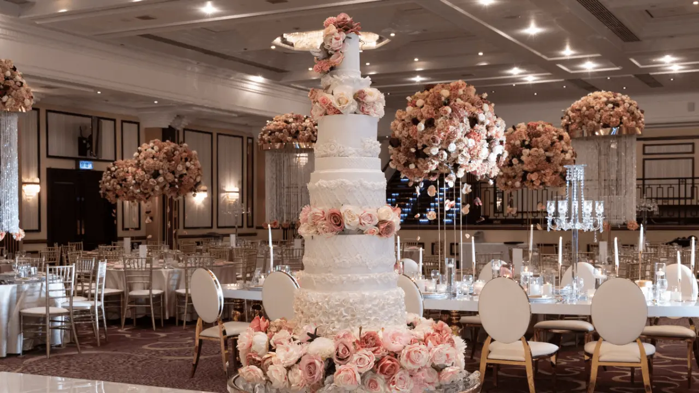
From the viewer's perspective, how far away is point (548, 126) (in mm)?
9219

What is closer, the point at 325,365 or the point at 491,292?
the point at 325,365

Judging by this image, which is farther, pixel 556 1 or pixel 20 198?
pixel 20 198

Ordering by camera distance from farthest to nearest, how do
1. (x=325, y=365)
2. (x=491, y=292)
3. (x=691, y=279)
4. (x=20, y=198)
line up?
1. (x=20, y=198)
2. (x=691, y=279)
3. (x=491, y=292)
4. (x=325, y=365)

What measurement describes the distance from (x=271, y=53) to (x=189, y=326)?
24.0 ft

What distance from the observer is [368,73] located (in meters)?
17.0

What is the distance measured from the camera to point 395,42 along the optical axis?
48.1 ft

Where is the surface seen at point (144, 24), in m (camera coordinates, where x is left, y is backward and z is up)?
(3.23, -12.52, 2.72)

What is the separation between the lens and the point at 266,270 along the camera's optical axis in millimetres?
11133

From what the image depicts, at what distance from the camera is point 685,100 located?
19938 millimetres

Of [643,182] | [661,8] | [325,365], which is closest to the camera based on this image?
[325,365]

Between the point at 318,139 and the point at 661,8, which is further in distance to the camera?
the point at 661,8

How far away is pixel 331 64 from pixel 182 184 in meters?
9.62

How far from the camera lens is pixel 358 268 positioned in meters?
3.13

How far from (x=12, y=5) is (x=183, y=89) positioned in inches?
171

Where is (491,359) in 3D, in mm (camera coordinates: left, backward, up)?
(-1027, -5730, -1176)

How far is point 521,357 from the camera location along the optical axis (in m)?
5.68

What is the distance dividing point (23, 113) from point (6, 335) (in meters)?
2.39

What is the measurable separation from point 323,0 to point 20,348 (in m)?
6.03

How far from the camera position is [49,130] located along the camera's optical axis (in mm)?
16281

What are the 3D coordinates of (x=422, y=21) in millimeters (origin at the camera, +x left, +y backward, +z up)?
(-1233, -13328, 2937)

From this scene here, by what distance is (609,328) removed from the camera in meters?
5.67

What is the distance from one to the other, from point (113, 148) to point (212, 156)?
3.46 m
